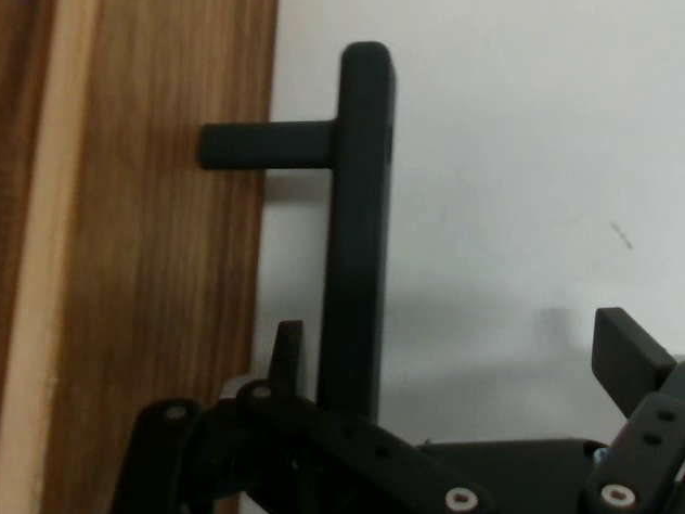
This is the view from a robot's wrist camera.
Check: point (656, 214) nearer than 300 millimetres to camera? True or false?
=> true
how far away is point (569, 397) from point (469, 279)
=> That's roughly 49 millimetres.
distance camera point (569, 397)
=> 212 millimetres or so.
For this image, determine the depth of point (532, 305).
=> 219 millimetres.
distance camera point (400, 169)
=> Somewhere near 237 millimetres.
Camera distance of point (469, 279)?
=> 226 millimetres from the camera.
